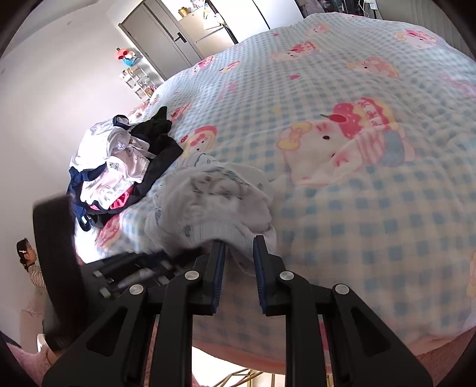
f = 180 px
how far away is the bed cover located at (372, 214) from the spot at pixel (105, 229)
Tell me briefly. Best guess: 21.6 inches.
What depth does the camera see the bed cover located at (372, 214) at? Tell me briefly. Roughly 5.9 inches from the viewpoint.
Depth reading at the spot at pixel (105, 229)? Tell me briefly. Its depth is about 15.4 inches.
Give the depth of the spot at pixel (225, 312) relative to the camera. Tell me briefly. The depth is 7.3 inches.
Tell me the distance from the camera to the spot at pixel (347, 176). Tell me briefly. That's 7.8 inches.
